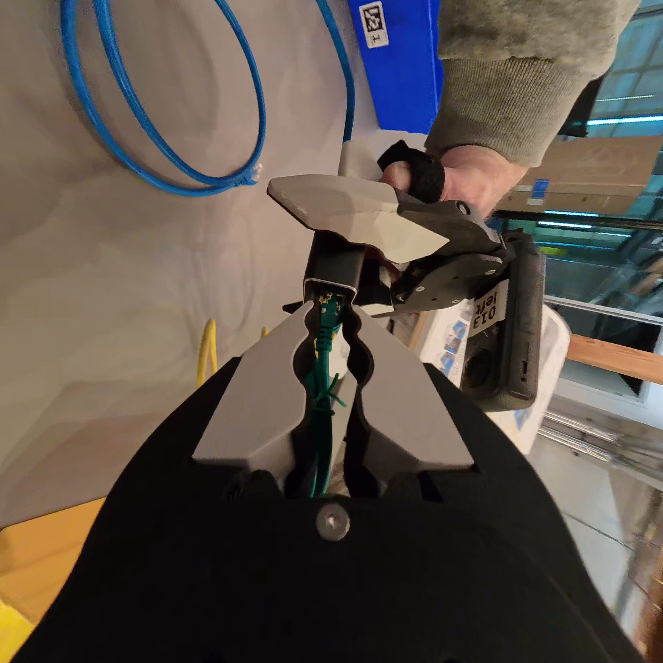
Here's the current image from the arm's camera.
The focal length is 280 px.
distance camera to point (147, 340): 26.3 cm.
camera proximity point (55, 502) vs the blue box at pixel (402, 64): Point (55, 502).
point (628, 324) z distance from camera: 366.9 cm.
depth reading for point (384, 337): 10.5 cm.
further back: point (173, 349) or point (120, 40): Point (173, 349).
true distance point (173, 349) to the blue box at pixel (402, 64): 45.5 cm.
camera range to point (150, 18): 19.7 cm.
